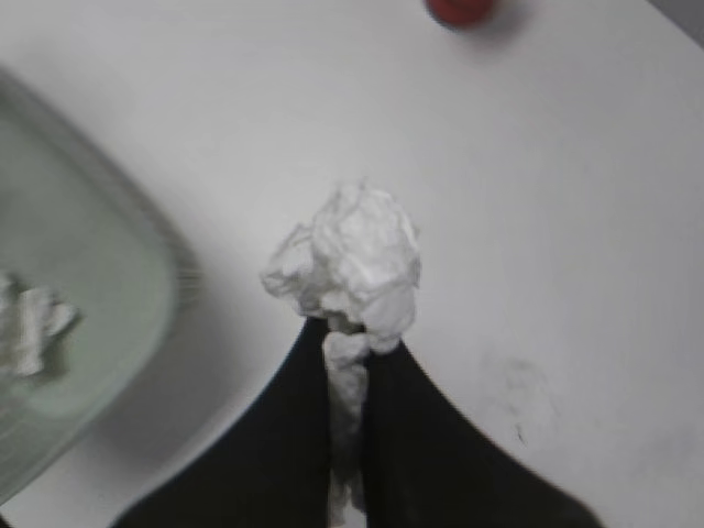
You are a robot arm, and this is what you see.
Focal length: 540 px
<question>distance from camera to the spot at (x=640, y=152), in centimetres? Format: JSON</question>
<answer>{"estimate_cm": 33.3}</answer>
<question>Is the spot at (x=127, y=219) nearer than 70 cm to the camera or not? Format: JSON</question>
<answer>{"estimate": true}</answer>
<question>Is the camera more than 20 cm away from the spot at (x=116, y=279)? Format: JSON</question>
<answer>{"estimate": true}</answer>
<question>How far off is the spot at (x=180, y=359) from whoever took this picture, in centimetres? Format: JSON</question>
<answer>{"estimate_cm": 31.4}</answer>
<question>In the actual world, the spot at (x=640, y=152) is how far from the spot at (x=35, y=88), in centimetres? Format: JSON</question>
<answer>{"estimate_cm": 36.7}</answer>
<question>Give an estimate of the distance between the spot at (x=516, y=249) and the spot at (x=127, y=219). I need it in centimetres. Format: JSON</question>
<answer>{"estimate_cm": 22.7}</answer>
